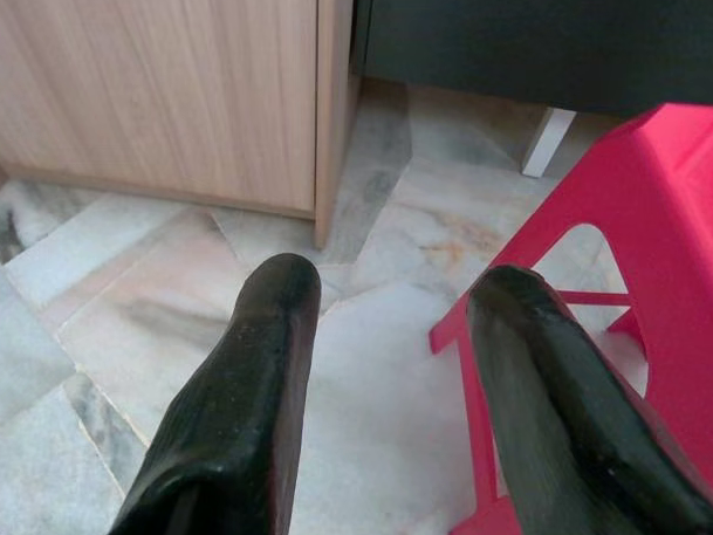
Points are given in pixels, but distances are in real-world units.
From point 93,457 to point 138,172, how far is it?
0.39 m

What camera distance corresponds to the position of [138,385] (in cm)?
63.7

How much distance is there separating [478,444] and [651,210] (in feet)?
1.06

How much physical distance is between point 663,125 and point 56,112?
68.4cm

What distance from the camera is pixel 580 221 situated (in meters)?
0.38

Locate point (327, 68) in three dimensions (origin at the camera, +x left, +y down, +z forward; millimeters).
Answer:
(32, -217, 516)

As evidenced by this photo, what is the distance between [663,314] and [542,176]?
0.71 metres

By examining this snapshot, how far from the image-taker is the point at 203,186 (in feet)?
2.30

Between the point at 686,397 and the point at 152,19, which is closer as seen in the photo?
the point at 686,397

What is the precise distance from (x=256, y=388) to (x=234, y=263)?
0.72 m

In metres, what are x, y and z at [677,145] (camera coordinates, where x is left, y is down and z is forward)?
(-0.218, -0.083, 0.318)

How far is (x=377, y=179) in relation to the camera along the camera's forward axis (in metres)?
0.89

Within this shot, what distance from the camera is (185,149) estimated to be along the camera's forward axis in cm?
64.4

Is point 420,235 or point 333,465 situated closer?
point 333,465

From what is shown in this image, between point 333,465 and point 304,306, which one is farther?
point 333,465

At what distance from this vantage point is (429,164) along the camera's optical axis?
0.93m

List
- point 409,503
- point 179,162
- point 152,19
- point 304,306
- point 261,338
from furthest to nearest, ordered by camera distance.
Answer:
point 179,162, point 409,503, point 152,19, point 304,306, point 261,338

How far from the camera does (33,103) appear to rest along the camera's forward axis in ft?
2.02

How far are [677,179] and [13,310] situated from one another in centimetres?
80.6

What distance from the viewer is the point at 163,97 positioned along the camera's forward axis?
0.58 metres

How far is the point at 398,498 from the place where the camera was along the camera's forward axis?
58.5cm

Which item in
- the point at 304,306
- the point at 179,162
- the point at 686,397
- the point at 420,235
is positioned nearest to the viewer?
the point at 304,306

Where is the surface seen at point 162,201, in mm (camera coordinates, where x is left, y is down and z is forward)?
(332, -112, 812)
